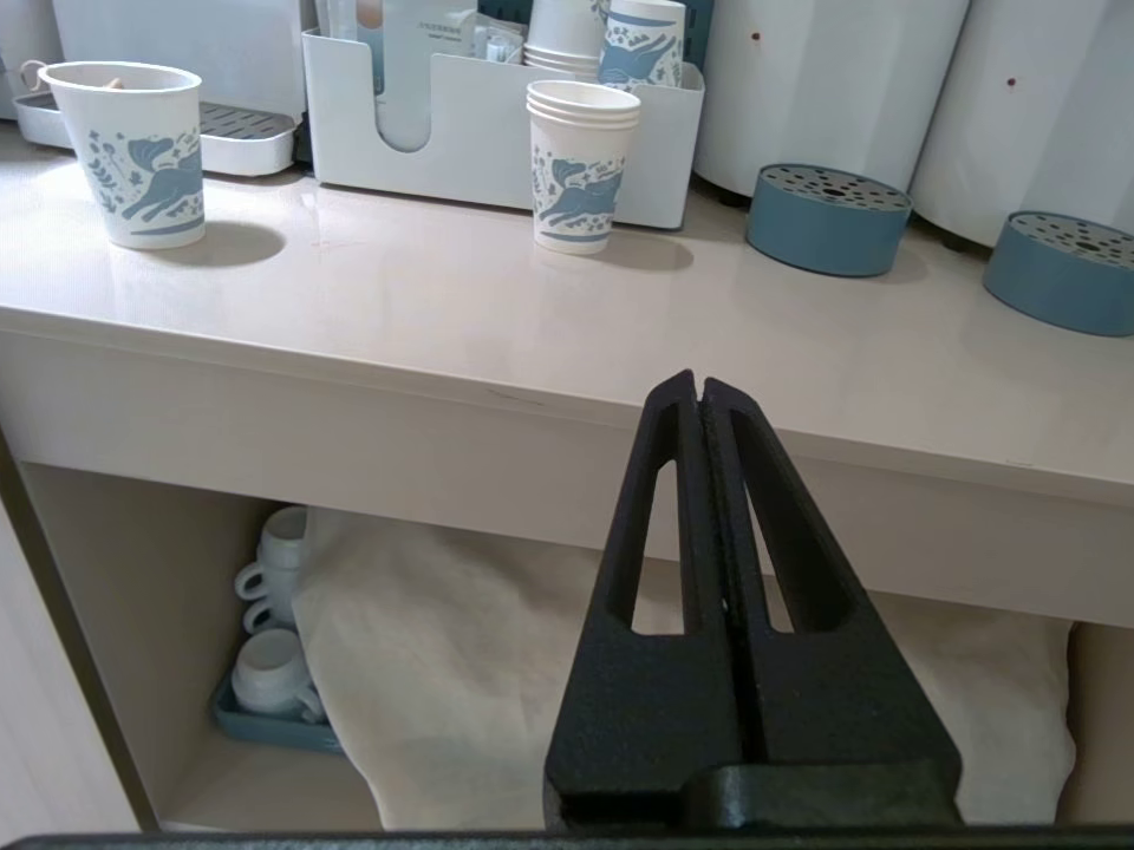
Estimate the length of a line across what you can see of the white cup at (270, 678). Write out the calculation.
True size ≈ 8.0 cm
Edges: (255, 635), (285, 717)
Apparent size = √((285 − 255)² + (717 − 635)²) = 87 px
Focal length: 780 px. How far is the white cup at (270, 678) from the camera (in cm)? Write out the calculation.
Depth = focal length × true size / apparent size = 780 × 8.0 / 87 = 71.7 cm
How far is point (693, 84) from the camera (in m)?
0.597
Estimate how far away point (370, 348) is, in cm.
38.7
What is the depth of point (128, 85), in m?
0.440
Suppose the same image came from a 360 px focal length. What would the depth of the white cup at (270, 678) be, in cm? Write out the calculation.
Depth = focal length × true size / apparent size = 360 × 8.0 / 87 = 33.1 cm
